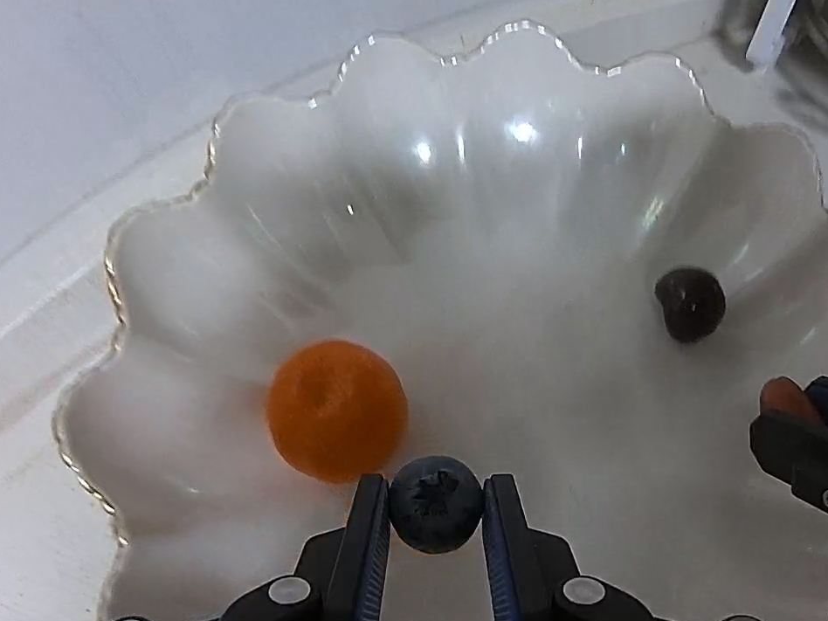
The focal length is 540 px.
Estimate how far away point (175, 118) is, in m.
0.17
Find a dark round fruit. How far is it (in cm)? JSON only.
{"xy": [688, 305], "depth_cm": 18.7}
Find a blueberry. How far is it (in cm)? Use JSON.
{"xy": [438, 503], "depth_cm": 11.4}
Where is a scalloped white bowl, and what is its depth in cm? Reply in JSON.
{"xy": [161, 249], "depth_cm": 16.0}
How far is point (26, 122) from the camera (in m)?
0.13
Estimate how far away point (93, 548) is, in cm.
17.7
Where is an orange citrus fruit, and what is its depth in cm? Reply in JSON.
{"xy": [335, 410], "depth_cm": 15.7}
